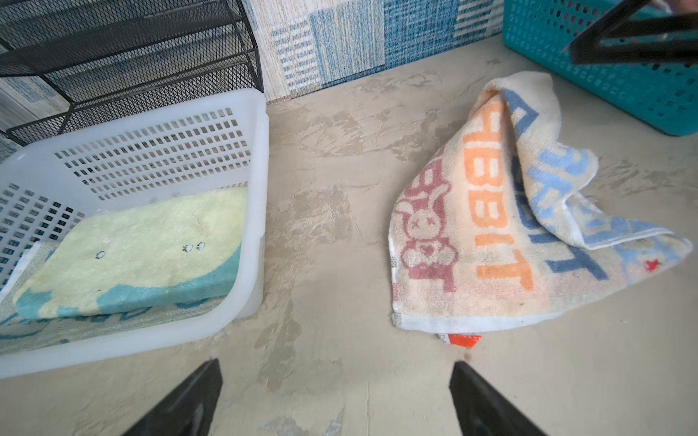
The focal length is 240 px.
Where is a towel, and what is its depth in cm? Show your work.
Pixel: (507, 250)
Endpoints: (400, 327), (597, 161)
Span in the image = sqrt((597 - 400)^2 + (327 - 161)^2) = 258 px
Physical span ≈ 21.9 cm
Depth = focal length * physical span / span in the image = 240 * 21.9 / 258 = 20.4 cm
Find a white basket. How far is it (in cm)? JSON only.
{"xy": [183, 149], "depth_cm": 33.3}
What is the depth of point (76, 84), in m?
0.395
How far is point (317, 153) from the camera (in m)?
0.373
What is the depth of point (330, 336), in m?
0.236
